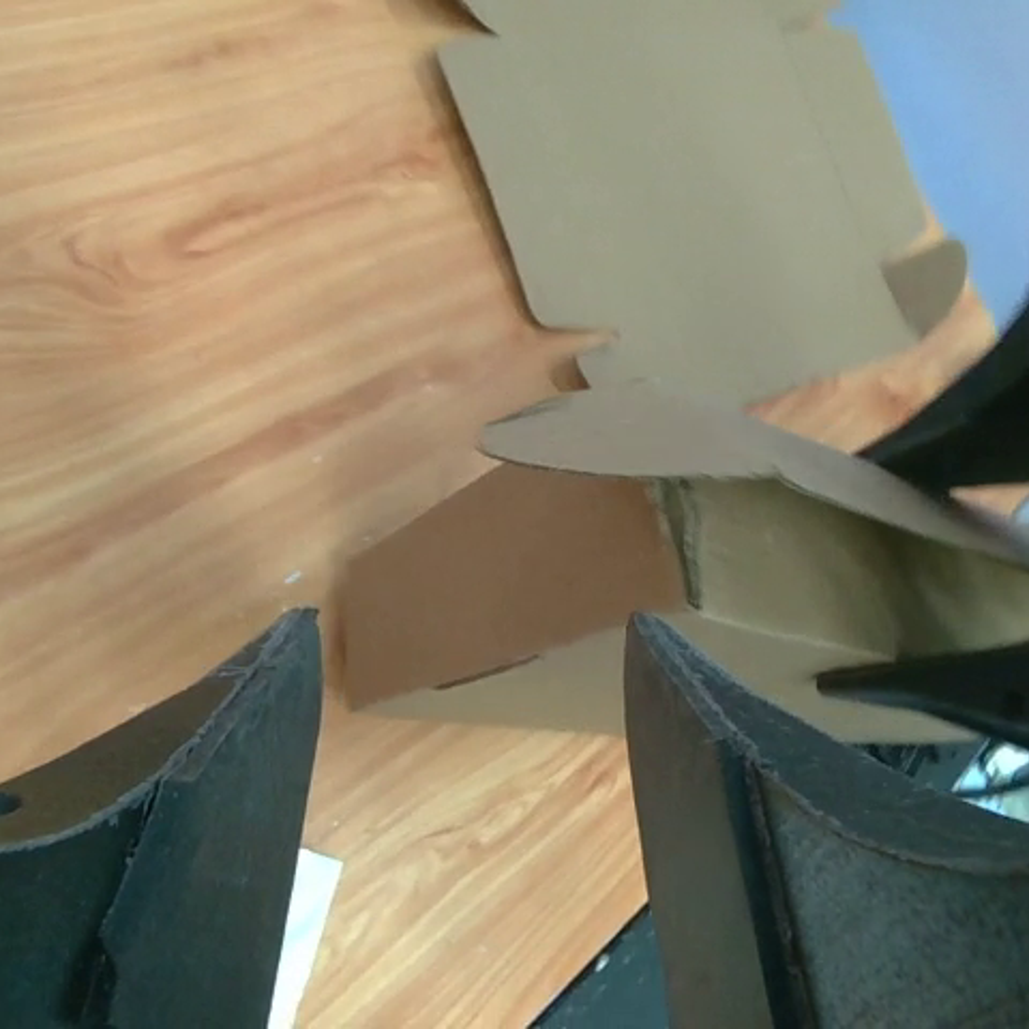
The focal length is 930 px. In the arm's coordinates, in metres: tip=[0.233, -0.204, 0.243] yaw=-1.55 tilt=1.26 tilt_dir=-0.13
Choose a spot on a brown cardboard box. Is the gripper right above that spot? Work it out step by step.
Brown cardboard box: at (661, 509)
Going straight down, the gripper lands at: (194, 750)
Offset right in the image: about 0.069 m
Offset up in the image: about 0.044 m
Image right, in the arm's axes = (cos(yaw), sin(yaw)) = (cos(-1.55), sin(-1.55)) = (0.021, -1.000)
Image up, in the arm's axes = (-sin(yaw), cos(yaw)) = (1.000, 0.021)
Move = offset right * image right + offset up * image up = 0.069 * (0.021, -1.000) + 0.044 * (1.000, 0.021) = (0.045, -0.068) m
Goal = tip + move = (0.233, -0.204) + (0.045, -0.068) = (0.278, -0.272) m
Length of the move = sqrt(0.045^2 + (-0.068)^2) = 0.082 m
Lined up (within 0.02 m)? 0.082 >= 0.02, so no
